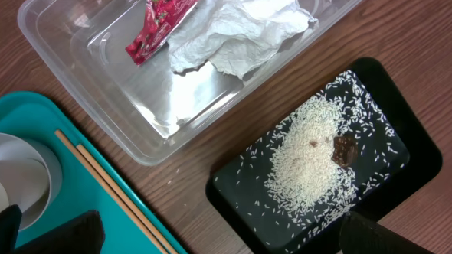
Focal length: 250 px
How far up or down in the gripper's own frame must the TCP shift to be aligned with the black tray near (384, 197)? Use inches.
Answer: 6.2 in down
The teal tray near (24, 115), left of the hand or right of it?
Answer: left
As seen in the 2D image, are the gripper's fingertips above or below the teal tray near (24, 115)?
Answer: below
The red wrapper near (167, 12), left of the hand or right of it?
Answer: left
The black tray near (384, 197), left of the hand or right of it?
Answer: right
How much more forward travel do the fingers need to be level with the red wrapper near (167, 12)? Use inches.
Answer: 9.5 in
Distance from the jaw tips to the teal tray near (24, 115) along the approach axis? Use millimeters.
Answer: 226 mm
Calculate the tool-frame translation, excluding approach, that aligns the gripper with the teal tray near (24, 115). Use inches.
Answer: 10.1 in left, 1.6 in down
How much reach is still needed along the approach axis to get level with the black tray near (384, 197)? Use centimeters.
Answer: 21.2 cm
